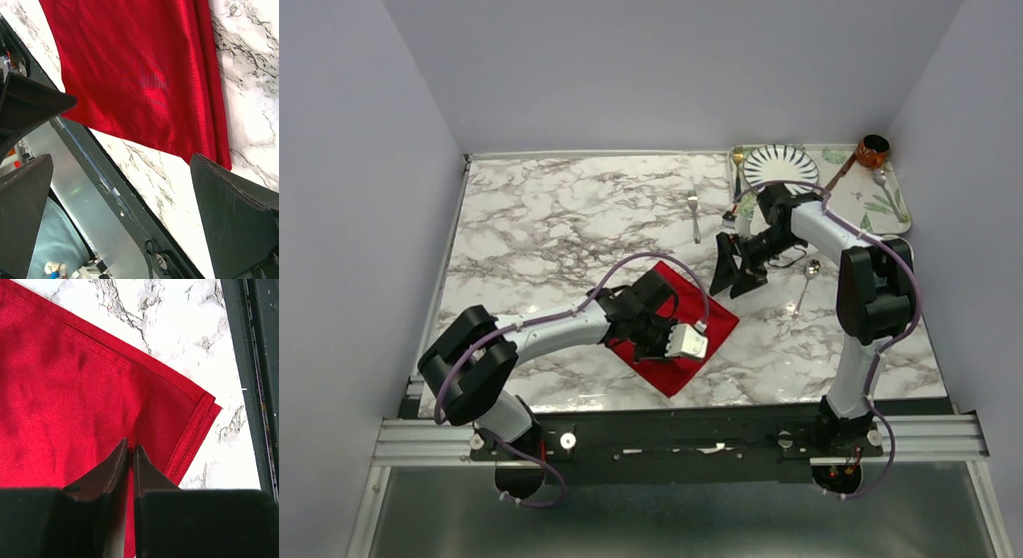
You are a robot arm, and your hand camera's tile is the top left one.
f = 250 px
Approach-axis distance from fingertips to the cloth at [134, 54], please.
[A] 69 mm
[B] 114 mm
B

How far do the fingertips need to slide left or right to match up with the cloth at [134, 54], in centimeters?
Right: 1.1 cm

